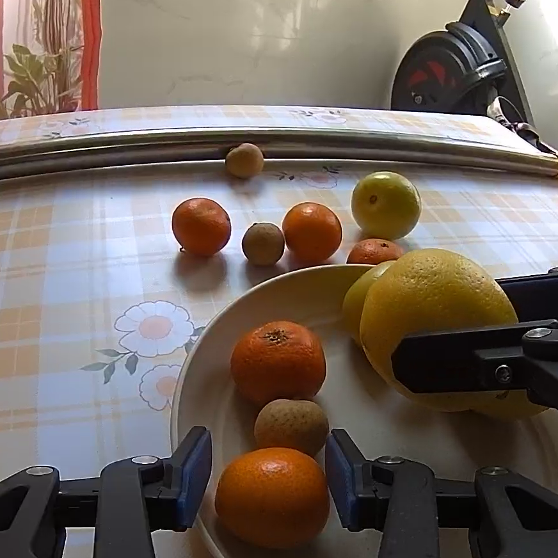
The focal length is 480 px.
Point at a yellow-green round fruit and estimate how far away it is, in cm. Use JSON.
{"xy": [385, 205], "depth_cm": 29.7}
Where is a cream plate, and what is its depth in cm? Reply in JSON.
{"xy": [211, 342], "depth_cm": 20.0}
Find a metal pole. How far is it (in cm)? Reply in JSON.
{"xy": [19, 156], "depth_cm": 31.2}
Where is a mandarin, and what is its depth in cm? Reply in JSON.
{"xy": [273, 496], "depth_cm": 14.3}
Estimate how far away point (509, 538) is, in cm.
6.5
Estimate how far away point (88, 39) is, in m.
0.960
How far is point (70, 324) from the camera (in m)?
0.231
